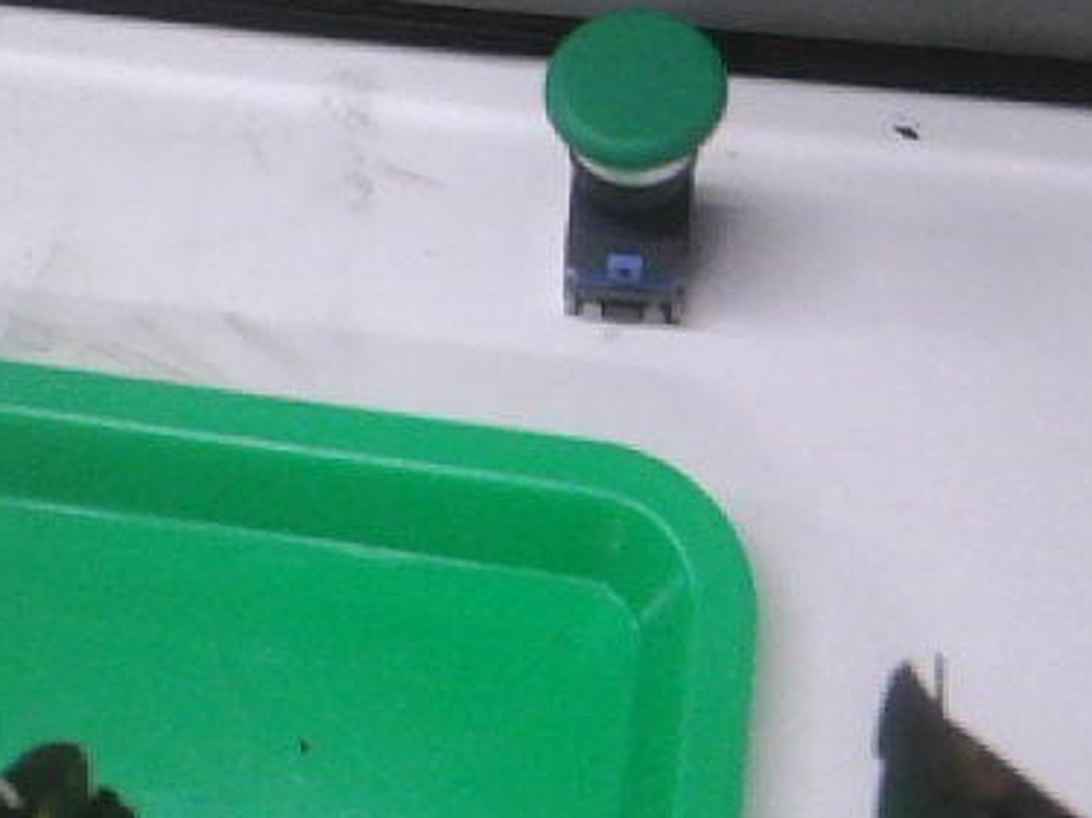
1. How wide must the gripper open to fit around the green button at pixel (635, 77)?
3.7 cm.
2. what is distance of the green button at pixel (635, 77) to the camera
30.1 cm.
